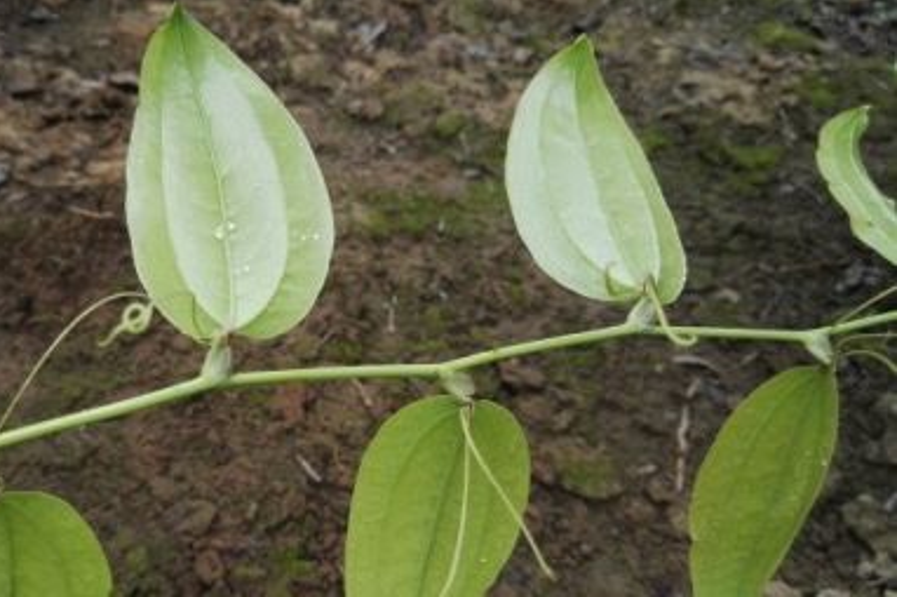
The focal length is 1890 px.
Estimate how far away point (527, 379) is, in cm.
57.9
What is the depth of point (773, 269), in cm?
61.8
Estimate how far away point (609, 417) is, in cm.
57.4
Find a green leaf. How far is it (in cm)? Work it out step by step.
Position in the image: (221, 193)
Edges: (177, 5), (259, 337)
Span in the image = sqrt((259 - 177)**2 + (337 - 5)**2) = 342 px
Actual span ~ 7.5 cm
Distance from the camera = focal length * actual span / span in the image = 1890 * 7.5 / 342 = 41.4 cm
